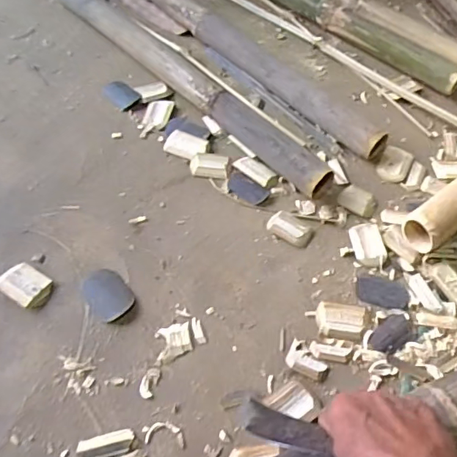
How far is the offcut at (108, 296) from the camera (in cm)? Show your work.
Opposite edges: (90, 274), (124, 315)
Actual size ~ 6.7 cm
Size in pixels = sqrt((124 - 90)**2 + (315 - 274)**2) = 53 px
Focal length ~ 480 px
Distance from the camera = focal length * actual size / size in pixels = 480 * 6.7 / 53 = 60.7 cm
